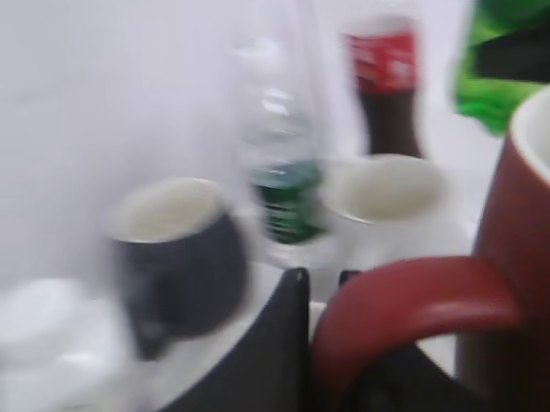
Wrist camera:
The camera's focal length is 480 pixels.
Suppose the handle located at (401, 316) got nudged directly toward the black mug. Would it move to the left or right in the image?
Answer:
left
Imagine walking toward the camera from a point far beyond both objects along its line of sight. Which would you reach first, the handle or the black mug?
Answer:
the black mug
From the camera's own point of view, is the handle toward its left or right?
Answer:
right
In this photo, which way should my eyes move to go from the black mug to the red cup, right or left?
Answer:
right
